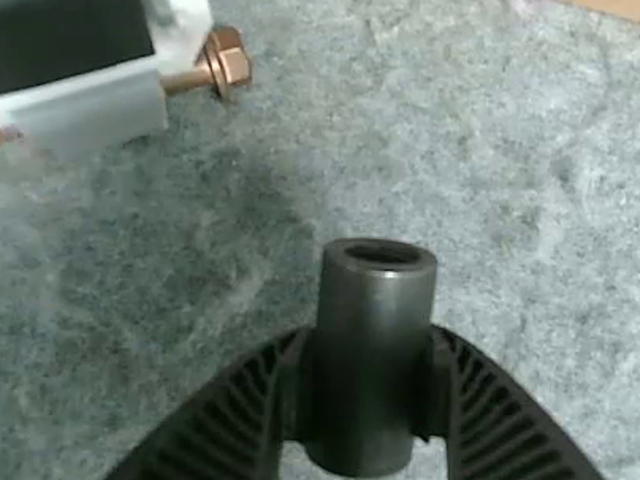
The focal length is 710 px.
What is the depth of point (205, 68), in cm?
17.8
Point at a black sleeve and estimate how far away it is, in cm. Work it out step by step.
Position in the image: (373, 298)
Opposite edges: (356, 478), (378, 238)
Span in pixels = sqrt((378 - 356)^2 + (478 - 238)^2) = 241 px
Physical span: about 3.8 cm
Distance from the camera = focal length * physical span / span in pixels = 710 * 3.8 / 241 = 11.2 cm
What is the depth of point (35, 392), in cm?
15.6
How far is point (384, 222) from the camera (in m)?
0.183
